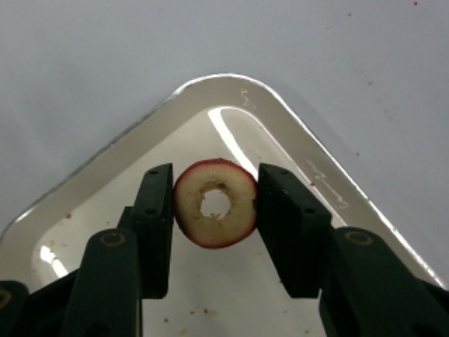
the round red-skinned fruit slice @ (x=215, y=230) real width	2.1 centimetres
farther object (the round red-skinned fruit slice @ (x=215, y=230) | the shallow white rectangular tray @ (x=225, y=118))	the shallow white rectangular tray
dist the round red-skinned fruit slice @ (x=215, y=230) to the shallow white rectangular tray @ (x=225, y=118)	7.4 centimetres
